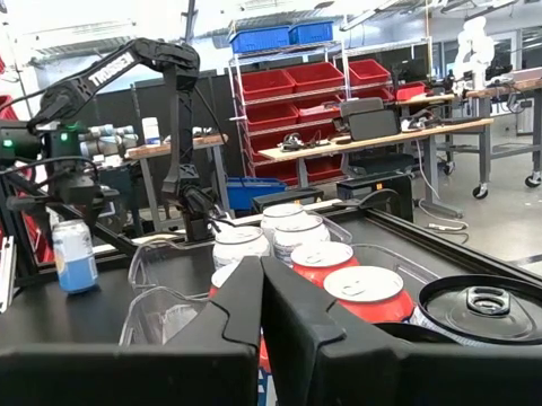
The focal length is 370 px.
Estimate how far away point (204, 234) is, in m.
0.781
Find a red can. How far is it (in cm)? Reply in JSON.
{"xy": [368, 287], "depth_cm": 25.5}
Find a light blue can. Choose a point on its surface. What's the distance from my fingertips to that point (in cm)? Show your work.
Where the fingertips would meet: at (257, 267), depth ≈ 10.9 cm
Light blue can: at (75, 258), depth ≈ 63.1 cm
Forward = object depth − fingertip depth = 63.1 − 10.9 = 52.2 cm
Right of the fingertips ≈ -26.3 cm
Down from the fingertips ≈ 7.3 cm
Total distance = √(forward² + right² + down²) = √(52.2² + (-26.3)² + 7.3²) = 58.9 cm
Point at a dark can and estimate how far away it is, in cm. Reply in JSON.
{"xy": [488, 310], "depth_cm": 15.5}
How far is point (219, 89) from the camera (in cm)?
361.9
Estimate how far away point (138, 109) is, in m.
3.971
